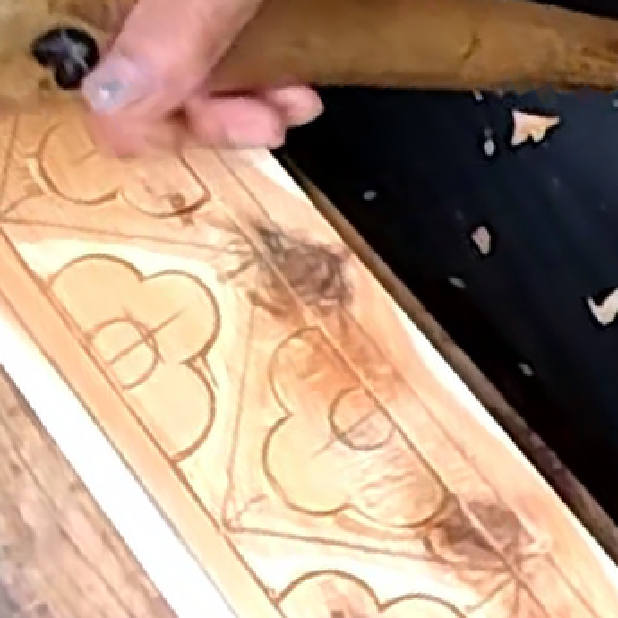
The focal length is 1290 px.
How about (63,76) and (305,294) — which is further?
(305,294)

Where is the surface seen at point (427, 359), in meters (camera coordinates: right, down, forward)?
(0.033, 0.014, 0.361)

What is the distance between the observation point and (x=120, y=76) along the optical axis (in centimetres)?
29.6

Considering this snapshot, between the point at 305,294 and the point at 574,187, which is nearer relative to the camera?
the point at 305,294

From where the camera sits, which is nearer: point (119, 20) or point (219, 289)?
point (119, 20)

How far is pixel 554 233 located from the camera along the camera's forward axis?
49.4 cm

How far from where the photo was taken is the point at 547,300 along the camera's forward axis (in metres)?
0.497

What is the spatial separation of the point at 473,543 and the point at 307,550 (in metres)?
0.044

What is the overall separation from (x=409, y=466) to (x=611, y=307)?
0.171 metres

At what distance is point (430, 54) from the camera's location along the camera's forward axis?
14.43 inches

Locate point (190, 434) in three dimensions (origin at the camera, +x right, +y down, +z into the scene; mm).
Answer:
(-32, 34, 353)

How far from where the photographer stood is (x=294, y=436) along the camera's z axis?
1.154 ft

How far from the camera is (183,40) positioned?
0.296 metres

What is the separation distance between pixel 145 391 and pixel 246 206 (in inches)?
2.40

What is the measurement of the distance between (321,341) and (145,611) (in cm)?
9.1

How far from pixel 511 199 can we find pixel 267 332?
0.170m

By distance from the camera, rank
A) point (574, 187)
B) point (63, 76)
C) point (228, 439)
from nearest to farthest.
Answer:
point (63, 76) < point (228, 439) < point (574, 187)

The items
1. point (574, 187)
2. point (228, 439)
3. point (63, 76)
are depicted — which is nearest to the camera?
point (63, 76)

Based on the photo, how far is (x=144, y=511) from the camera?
1.142 feet

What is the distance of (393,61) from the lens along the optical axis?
1.183ft

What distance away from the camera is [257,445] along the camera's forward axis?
13.83 inches

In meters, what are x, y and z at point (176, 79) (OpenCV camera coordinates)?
(-0.031, -0.054, 0.299)

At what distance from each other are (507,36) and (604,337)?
15.4 cm
